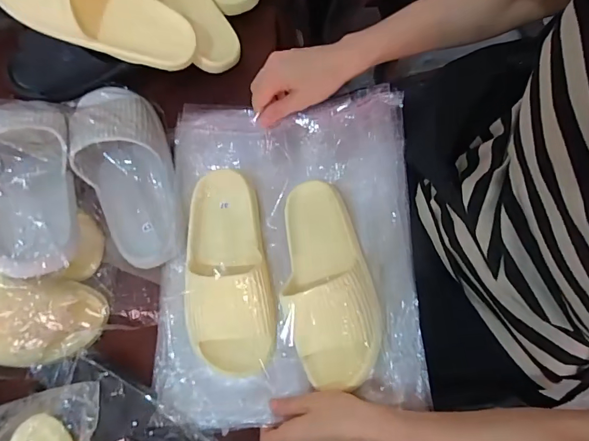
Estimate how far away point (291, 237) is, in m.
0.471
